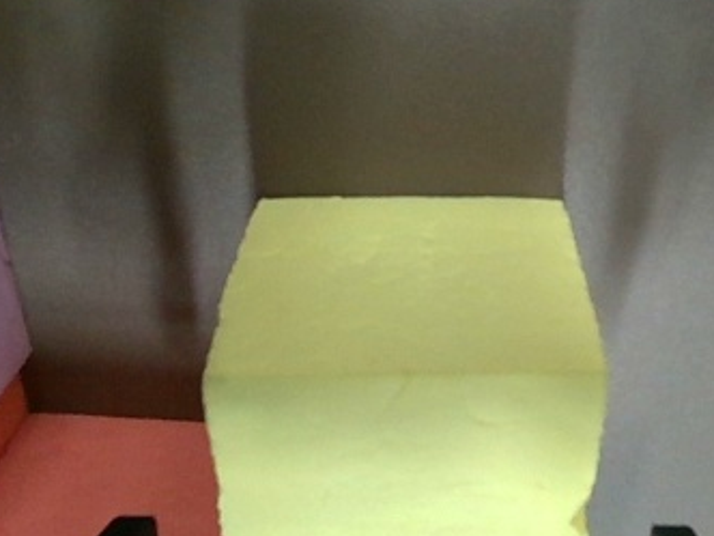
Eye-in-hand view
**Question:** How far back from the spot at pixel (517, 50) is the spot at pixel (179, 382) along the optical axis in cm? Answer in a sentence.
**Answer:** The spot at pixel (179, 382) sits deeper in the scene than the spot at pixel (517, 50), by 4.8 centimeters.

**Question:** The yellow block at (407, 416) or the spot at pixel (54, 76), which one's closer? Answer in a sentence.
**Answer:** In the comparison between the spot at pixel (54, 76) and the yellow block at (407, 416), the closer to the camera is the yellow block at (407, 416).

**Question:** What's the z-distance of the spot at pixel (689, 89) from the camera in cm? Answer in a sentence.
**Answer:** The spot at pixel (689, 89) is at a depth of 15.3 centimeters.

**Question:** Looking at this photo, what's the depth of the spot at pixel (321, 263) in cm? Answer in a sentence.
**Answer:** The spot at pixel (321, 263) has a depth from the camera of 14.6 centimeters.

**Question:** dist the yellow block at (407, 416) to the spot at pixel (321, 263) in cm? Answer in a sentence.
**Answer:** The vector from the yellow block at (407, 416) to the spot at pixel (321, 263) has a length of 3.6 centimeters.

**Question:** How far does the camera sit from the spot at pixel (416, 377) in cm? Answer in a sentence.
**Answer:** In camera coordinates, the spot at pixel (416, 377) has a depth of 11.7 centimeters.

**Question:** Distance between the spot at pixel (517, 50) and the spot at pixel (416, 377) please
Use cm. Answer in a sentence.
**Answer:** The 3D distance between the spot at pixel (517, 50) and the spot at pixel (416, 377) comes to 7.0 centimeters.

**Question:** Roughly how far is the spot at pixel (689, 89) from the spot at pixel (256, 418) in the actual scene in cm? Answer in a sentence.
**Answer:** The 3D distance between the spot at pixel (689, 89) and the spot at pixel (256, 418) comes to 10.0 centimeters.

